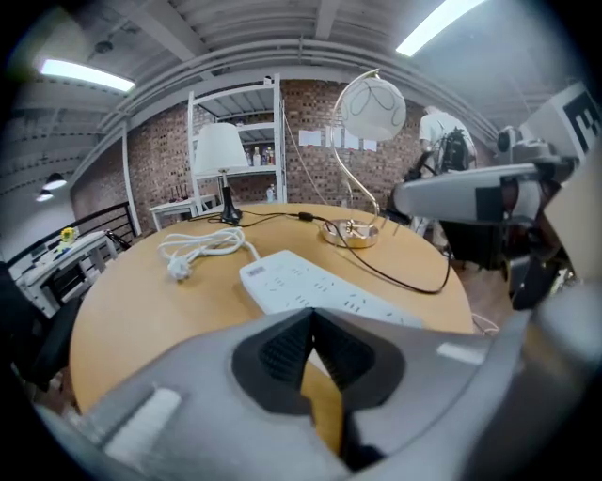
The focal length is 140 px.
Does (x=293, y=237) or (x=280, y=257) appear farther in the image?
(x=293, y=237)

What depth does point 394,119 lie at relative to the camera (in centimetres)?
17.1

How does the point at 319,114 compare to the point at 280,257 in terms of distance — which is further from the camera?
the point at 319,114

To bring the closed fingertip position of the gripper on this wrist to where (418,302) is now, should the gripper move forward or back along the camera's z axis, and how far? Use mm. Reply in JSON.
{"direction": "forward", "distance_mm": 37}

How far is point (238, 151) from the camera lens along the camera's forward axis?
41.8cm

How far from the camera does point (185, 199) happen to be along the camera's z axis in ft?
4.769

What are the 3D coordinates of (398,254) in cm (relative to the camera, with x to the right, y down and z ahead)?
(19.7, 3.5, 26.8)

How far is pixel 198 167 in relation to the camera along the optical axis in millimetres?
372

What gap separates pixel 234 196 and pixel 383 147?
2.177 meters

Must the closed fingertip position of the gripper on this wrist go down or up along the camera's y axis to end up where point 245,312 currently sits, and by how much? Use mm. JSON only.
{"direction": "down", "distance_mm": 36}

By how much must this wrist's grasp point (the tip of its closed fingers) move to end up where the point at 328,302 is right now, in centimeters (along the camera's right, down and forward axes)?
(1.5, 1.1, 2.0)

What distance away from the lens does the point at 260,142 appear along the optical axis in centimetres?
149.0

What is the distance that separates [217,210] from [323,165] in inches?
54.29

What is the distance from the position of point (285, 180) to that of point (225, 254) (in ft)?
5.342

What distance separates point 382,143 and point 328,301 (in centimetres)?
227.7

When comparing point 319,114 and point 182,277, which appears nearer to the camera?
point 182,277

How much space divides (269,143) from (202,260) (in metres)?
1.770

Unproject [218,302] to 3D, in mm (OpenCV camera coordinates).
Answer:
(-114, 86, 158)

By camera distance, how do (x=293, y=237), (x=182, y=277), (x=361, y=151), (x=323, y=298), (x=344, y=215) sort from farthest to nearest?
(x=361, y=151)
(x=344, y=215)
(x=293, y=237)
(x=182, y=277)
(x=323, y=298)

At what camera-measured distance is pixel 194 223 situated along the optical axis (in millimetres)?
511

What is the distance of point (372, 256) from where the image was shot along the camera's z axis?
0.262 meters

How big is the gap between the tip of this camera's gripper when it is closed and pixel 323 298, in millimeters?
30

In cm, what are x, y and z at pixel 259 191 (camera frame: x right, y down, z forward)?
(-61.7, -62.5, 176.9)

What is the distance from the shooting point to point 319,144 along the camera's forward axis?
1.588 metres

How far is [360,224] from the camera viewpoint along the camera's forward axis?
0.347m

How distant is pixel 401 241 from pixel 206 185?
86.69 inches

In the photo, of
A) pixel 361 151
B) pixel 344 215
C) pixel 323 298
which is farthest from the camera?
pixel 361 151
